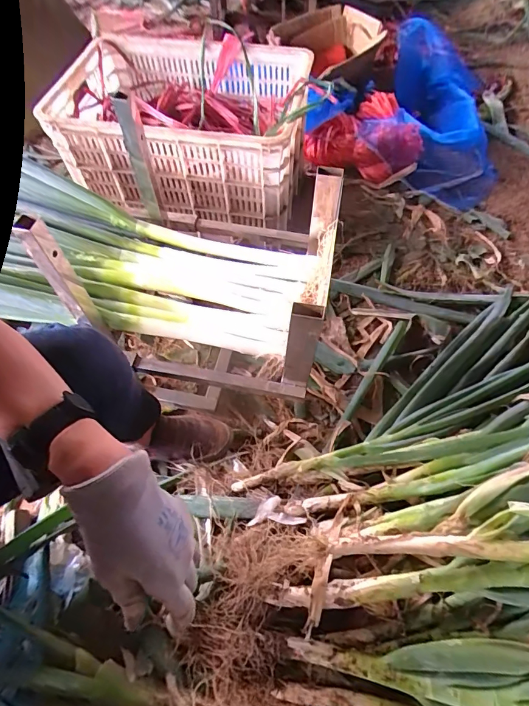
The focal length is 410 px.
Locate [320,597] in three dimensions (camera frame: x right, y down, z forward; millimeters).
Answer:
(72, 313, 524)

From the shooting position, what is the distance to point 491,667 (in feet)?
1.508

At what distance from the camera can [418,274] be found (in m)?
0.931

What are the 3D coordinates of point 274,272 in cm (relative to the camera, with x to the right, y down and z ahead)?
(1.7, -13.9, 70.6)

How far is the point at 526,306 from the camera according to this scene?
0.861 meters

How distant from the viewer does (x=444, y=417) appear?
71.3 cm

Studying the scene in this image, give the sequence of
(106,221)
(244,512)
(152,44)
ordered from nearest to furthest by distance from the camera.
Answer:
(244,512), (106,221), (152,44)

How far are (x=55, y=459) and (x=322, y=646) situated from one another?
42.9 cm

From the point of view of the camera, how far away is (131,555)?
0.295m

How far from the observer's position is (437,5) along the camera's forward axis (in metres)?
1.284

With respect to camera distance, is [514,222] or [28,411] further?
[514,222]

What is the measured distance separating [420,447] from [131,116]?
0.677m

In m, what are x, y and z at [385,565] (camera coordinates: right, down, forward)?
(0.167, 0.293, 0.564)

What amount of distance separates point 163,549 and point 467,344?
2.376 feet

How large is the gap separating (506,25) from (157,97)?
44.94 inches

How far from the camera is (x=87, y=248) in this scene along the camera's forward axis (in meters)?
0.704

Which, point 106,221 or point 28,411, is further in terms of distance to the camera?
point 106,221

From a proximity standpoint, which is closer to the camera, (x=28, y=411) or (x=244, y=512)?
(x=28, y=411)

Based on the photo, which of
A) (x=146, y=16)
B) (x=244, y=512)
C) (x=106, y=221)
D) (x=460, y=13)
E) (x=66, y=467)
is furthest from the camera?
(x=146, y=16)

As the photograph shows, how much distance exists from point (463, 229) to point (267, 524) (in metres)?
0.824

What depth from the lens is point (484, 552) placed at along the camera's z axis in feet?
1.558

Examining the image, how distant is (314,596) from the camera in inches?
20.68

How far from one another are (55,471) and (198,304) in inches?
15.65
